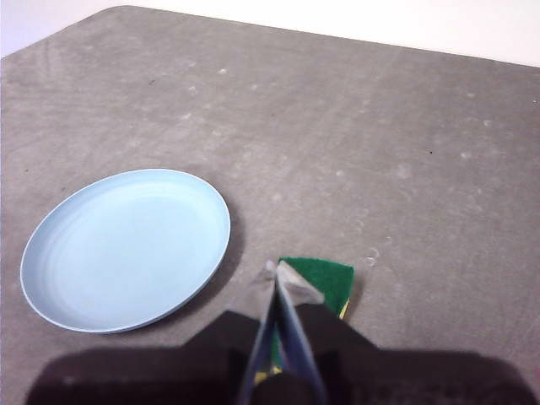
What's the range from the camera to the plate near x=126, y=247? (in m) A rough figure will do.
about 0.40 m

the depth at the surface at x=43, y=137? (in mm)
about 553 mm

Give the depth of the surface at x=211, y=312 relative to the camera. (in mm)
about 348 mm

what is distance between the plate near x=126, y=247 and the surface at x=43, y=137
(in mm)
about 278 mm

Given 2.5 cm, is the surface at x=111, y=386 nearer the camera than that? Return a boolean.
false

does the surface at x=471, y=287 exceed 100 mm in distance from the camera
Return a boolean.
true

